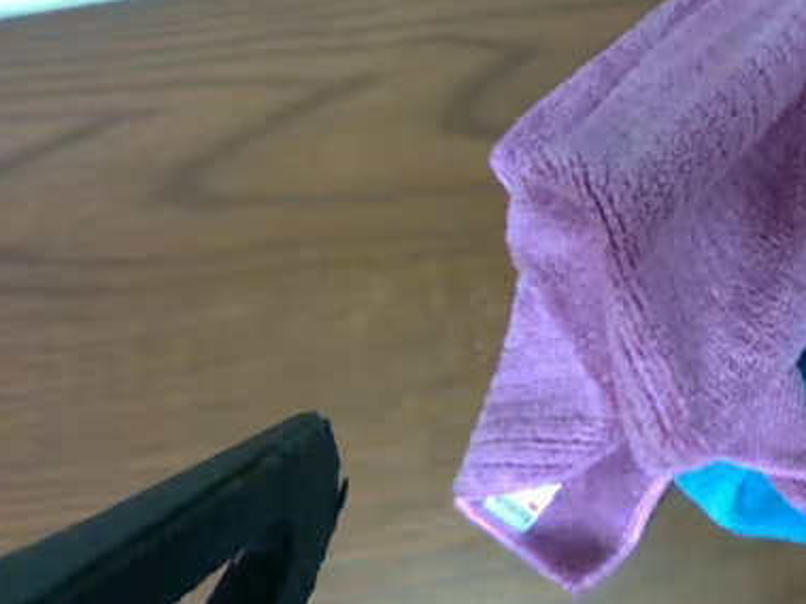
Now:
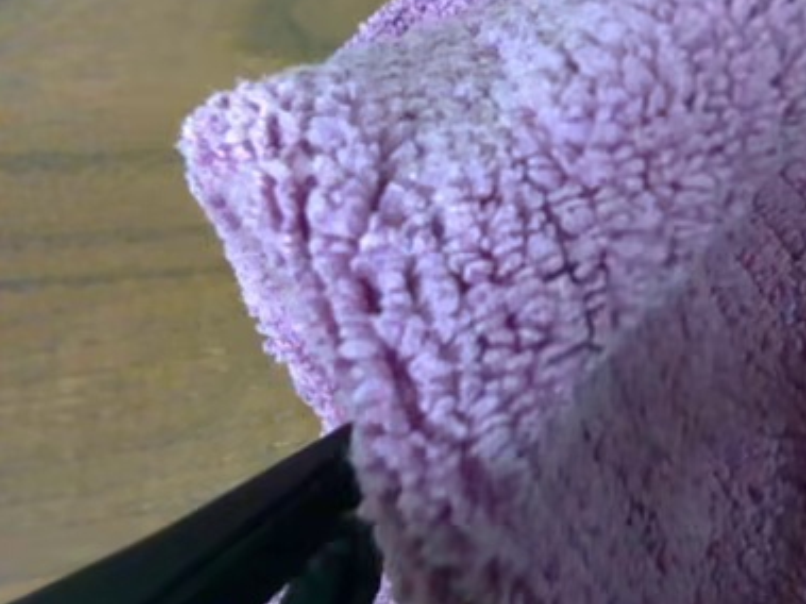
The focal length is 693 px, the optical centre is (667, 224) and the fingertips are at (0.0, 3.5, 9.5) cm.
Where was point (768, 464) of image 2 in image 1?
[727, 297]
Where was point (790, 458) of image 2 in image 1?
[737, 296]
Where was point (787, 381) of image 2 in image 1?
[738, 266]
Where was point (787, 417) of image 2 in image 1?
[737, 280]
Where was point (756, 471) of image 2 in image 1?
[722, 300]
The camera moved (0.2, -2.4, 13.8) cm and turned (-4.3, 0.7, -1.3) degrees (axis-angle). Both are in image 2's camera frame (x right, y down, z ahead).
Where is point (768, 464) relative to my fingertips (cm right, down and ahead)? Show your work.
Match in image 1: (727, 297)
Lens distortion: small
With the camera's turn undone = (727, 297) rotated by (4.3, -0.7, 1.3) degrees = (717, 246)
Disparity in y = 246 − 464 = -218 px
Pixels from centre = 246 − 224 = 22 px
Depth = (focal length × move down − pixels from centre × move ahead) ÷ disparity = (693 × (-2.4) − 22 × 13.8) ÷ (-218) = (-1663.2 − 303.6) ÷ (-218) = -1966.8 ÷ (-218) = 9.0 cm
Right of the camera = (x − centre x) × depth ÷ focal length = (768 − 667) × 9.0 ÷ 693 = 1.3 cm
Down from the camera = (y − centre y) × depth ÷ focal length = (464 − 224) × 9.0 ÷ 693 = 3.1 cm
Offset = (right, down, depth) − fingertips = (1.3, 3.1, 9.0) − (0.0, 3.5, 9.5) = (1.3, -0.4, -0.5) cm
If I closed now, would that point be between the fingertips? yes
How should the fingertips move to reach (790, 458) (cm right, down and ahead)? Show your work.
Match in image 1: (737, 296)
Lens distortion: small
With the camera's turn undone = (737, 296) rotated by (4.3, -0.7, 1.3) degrees = (727, 245)
Disparity in y = 245 − 458 = -213 px
Pixels from centre = 245 − 224 = 21 px
Depth = (focal length × move down − pixels from centre × move ahead) ÷ disparity = (693 × (-2.4) − 21 × 13.8) ÷ (-213) = (-1663.2 − 289.8) ÷ (-213) = -1953 ÷ (-213) = 9.2 cm
Right of the camera = (x − centre x) × depth ÷ focal length = (790 − 667) × 9.2 ÷ 693 = 1.6 cm
Down from the camera = (y − centre y) × depth ÷ focal length = (458 − 224) × 9.2 ÷ 693 = 3.1 cm
Offset = (right, down, depth) − fingertips = (1.6, 3.1, 9.2) − (0.0, 3.5, 9.5) = (1.6, -0.4, -0.3) cm
If I closed now, would that point be between the fingertips? yes
